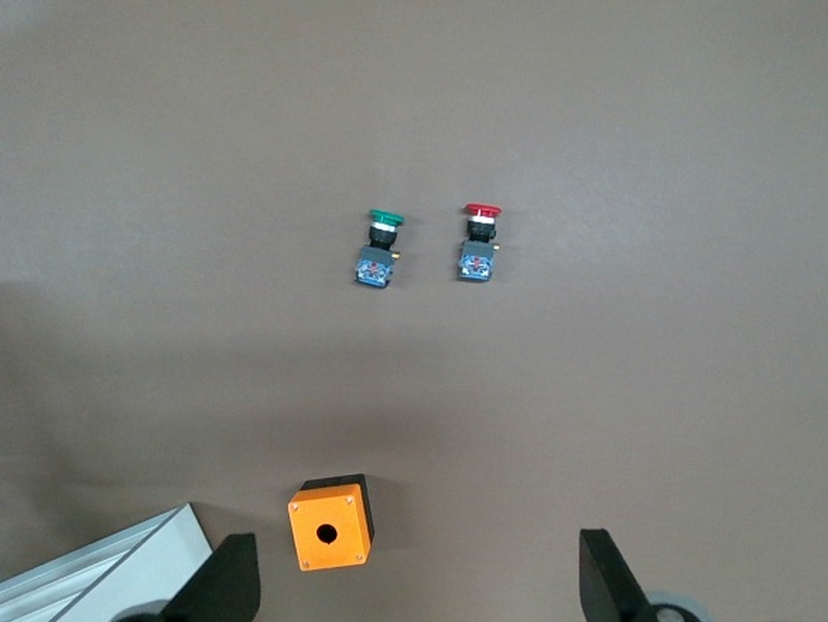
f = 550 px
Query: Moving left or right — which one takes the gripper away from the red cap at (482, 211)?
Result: left
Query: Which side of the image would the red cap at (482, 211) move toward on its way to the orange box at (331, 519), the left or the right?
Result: left
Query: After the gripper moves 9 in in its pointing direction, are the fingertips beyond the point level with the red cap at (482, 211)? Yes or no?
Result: no
